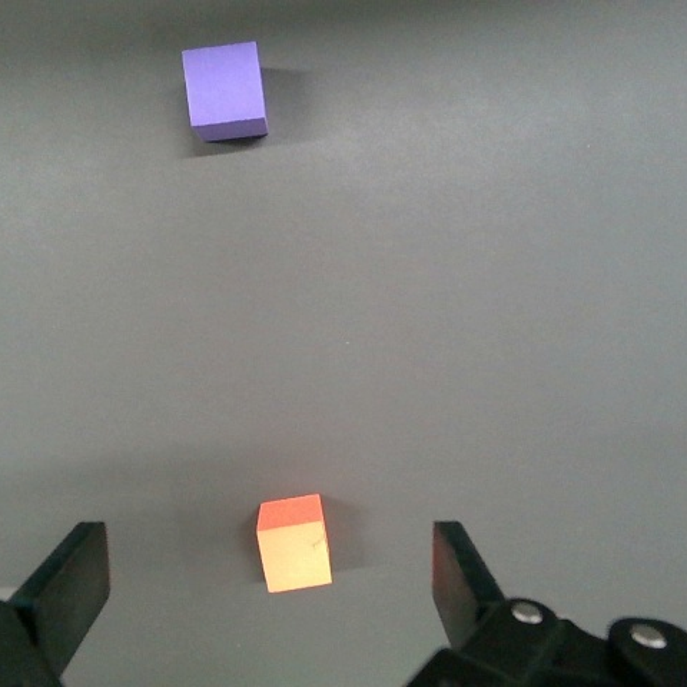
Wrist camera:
Q: I'm curious how wide the orange block at (x=295, y=544) is. A rough figure will do.
A: 0.06 m.
Q: How much distance separates the camera from the purple block at (x=223, y=89)? A rough figure will do.
A: 0.45 m.
Q: Can you measure the purple block at (x=223, y=89) to the orange block at (x=295, y=544)? A rough figure will do.
A: 0.40 m.
